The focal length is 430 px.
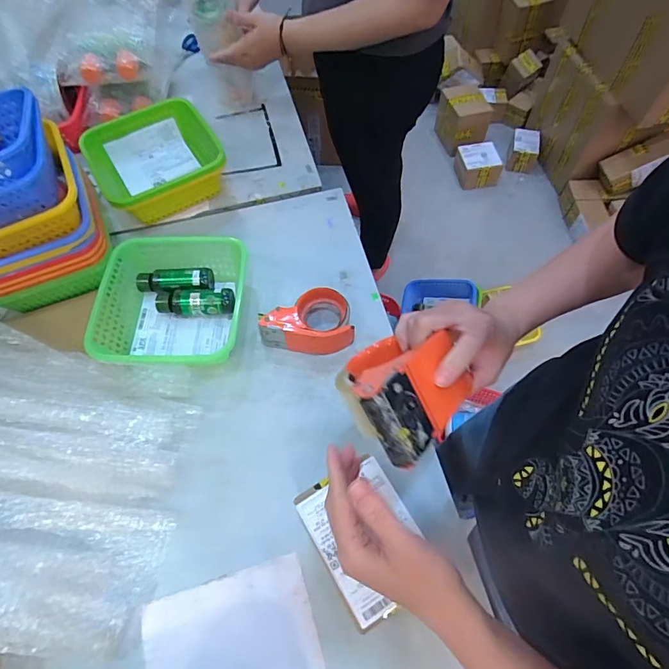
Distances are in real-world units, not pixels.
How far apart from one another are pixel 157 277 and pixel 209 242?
0.111m

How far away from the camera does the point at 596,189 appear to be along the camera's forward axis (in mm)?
1727

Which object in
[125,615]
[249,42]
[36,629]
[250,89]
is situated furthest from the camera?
[250,89]

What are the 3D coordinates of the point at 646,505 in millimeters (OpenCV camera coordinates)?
(172, 94, 236)

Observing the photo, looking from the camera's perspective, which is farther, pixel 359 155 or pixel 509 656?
pixel 359 155

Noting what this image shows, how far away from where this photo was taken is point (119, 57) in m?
0.830

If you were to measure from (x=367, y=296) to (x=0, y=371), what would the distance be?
1.780 feet

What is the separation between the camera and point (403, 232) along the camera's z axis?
5.705ft

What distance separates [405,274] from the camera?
5.684 ft

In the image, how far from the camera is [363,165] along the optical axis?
1220mm

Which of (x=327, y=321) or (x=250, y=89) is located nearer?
(x=327, y=321)

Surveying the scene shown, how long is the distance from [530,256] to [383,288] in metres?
0.614

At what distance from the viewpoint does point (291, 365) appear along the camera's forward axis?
69.5 cm

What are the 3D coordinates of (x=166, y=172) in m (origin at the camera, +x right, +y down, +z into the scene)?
(-0.343, -0.329, 0.873)

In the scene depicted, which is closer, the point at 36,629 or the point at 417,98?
the point at 36,629

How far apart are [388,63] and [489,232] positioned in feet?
3.457

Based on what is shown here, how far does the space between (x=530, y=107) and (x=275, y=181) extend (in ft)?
5.389

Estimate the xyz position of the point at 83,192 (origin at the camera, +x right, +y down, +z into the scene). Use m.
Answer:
(-0.388, -0.219, 0.662)

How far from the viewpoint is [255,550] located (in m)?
0.569

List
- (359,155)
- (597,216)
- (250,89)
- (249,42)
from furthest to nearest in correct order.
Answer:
(597,216) > (359,155) > (250,89) > (249,42)

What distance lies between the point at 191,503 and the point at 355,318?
1.234 feet

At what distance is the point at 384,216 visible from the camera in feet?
4.630

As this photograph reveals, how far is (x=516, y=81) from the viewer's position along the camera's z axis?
201.7 centimetres
